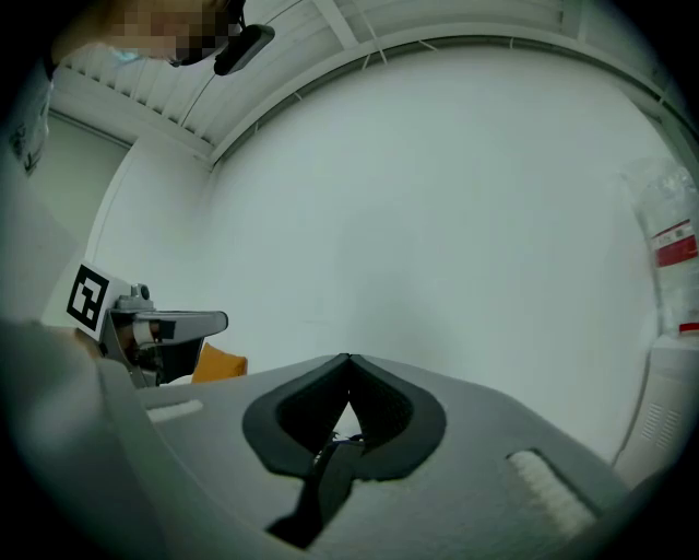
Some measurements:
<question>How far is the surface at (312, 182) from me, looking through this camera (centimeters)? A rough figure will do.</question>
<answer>~61cm.</answer>
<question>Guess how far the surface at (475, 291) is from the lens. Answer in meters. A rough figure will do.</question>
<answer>~0.31m.</answer>
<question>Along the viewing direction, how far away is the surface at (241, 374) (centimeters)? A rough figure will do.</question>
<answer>~61cm.</answer>
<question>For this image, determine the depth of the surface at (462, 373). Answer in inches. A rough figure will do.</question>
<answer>~12in.</answer>
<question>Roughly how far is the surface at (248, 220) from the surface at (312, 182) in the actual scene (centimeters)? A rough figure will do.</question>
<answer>~45cm.</answer>
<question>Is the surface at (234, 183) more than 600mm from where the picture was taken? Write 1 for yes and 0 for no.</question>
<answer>1</answer>
